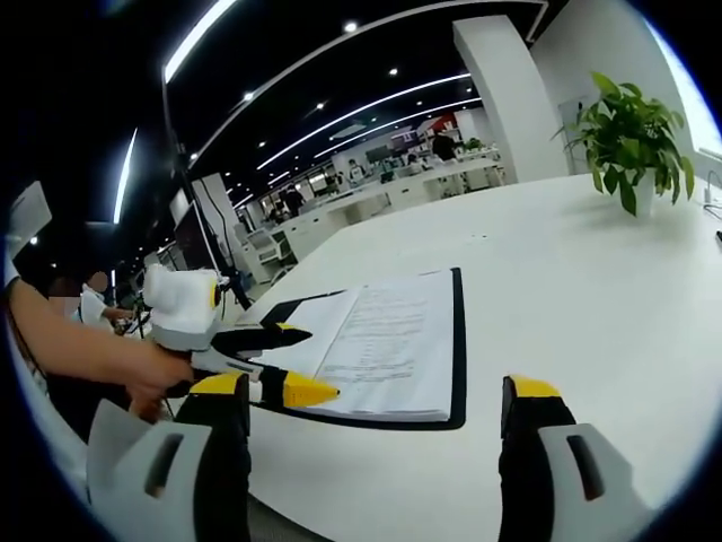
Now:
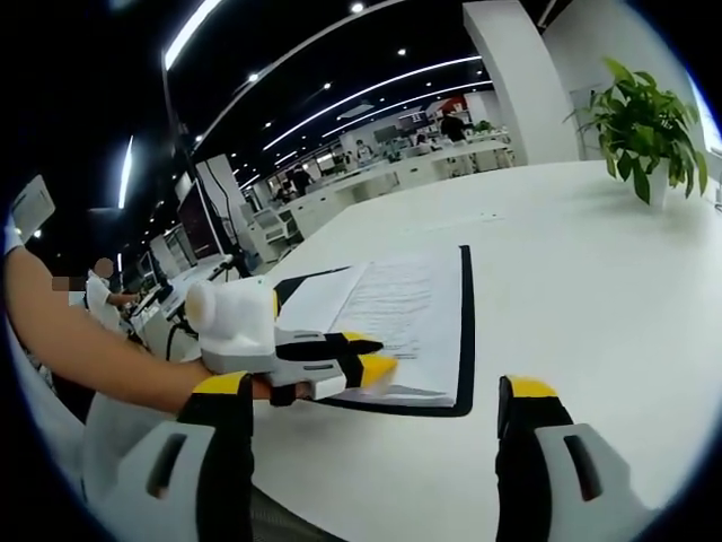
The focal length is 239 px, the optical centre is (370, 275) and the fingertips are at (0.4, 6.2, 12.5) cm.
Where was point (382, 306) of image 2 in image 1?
[378, 329]
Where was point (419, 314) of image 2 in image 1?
[413, 335]
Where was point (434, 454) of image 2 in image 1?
[432, 464]
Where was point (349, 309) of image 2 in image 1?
[345, 332]
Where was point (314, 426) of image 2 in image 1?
[314, 443]
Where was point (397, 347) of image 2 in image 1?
[393, 366]
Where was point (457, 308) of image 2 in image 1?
[449, 328]
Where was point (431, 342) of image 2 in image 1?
[426, 361]
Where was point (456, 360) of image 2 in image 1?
[449, 377]
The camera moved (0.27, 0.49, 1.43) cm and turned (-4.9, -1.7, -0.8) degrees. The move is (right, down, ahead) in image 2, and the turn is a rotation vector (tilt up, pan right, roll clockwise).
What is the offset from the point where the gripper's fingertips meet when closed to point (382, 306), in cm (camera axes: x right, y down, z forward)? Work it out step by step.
In image 1: (378, 329)
Lens distortion: small
Corrected for the turn = (378, 329) rotated by (4.9, 1.7, 0.8) degrees = (384, 308)
Disparity in x = 384 - 382 = 2 px, too small to triangulate
Depth ~ 34.2 cm
Right of the camera = (x - centre x) * depth / focal length = (382 - 370) * 34.2 / 239 = 1.7 cm
Down from the camera = (y - centre y) * depth / focal length = (306 - 275) * 34.2 / 239 = 4.4 cm
From the fingertips = (right, down, depth) - fingertips = (1.7, 4.4, 34.2) - (0.4, 6.2, 12.5) = (1.3, -1.8, 21.7) cm
Is that point where the fingertips would close? no
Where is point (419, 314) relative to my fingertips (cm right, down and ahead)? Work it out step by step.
In image 1: (413, 335)
Lens distortion: small
Corrected for the turn = (413, 335) rotated by (4.9, 1.7, 0.8) degrees = (419, 315)
Disparity in y = 315 - 314 = 1 px, too small to triangulate
Depth ~ 29.6 cm
Right of the camera = (x - centre x) * depth / focal length = (419 - 370) * 29.6 / 239 = 6.1 cm
Down from the camera = (y - centre y) * depth / focal length = (314 - 275) * 29.6 / 239 = 4.8 cm
From the fingertips = (right, down, depth) - fingertips = (6.1, 4.8, 29.6) - (0.4, 6.2, 12.5) = (5.7, -1.4, 17.1) cm
Is that point where the fingertips would close? no
